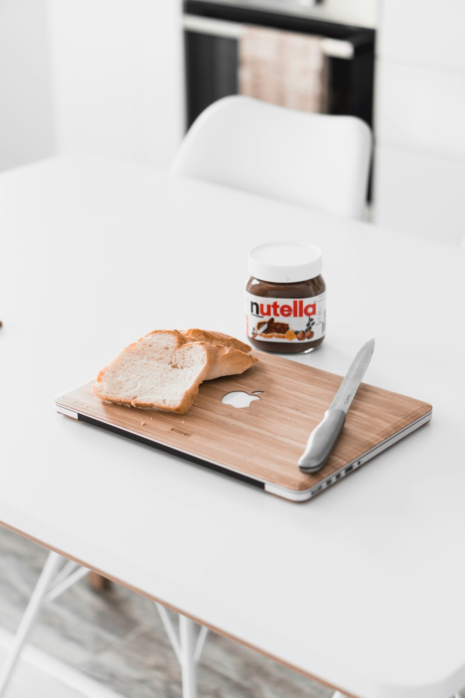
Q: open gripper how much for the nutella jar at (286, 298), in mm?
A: around 87 mm
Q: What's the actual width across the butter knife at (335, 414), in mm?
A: around 19 mm
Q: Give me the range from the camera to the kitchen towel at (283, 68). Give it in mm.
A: around 3695 mm
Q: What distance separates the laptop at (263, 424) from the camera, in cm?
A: around 134.7 cm
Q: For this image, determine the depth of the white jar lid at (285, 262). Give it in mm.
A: around 1500 mm
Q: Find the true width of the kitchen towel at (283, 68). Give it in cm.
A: around 26.9 cm
